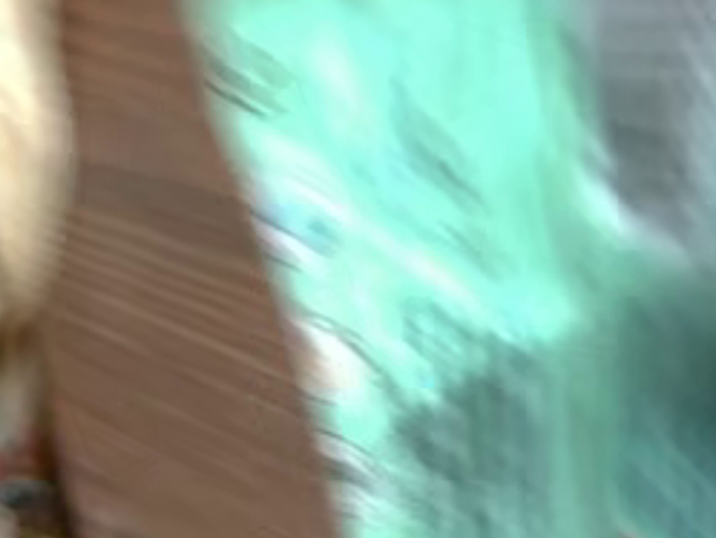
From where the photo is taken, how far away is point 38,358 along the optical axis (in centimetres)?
22.6

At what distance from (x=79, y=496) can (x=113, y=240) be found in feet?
0.303

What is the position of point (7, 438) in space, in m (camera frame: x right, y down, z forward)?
(-0.089, 0.043, 0.226)

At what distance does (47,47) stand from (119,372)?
0.074m

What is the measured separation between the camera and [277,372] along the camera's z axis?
0.177 m

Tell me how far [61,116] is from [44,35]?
16mm

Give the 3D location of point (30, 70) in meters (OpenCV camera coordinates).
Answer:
(-0.064, -0.038, 0.178)

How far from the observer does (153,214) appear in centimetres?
17.8

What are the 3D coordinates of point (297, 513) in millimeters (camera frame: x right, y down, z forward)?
(-13, 51, 192)

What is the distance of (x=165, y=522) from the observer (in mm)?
223

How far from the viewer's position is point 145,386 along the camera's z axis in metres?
0.204

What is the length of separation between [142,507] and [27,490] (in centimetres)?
3.5

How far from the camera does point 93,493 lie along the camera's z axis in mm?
240

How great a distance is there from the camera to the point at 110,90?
171 millimetres

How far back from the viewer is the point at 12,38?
175mm

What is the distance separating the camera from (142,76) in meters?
0.164
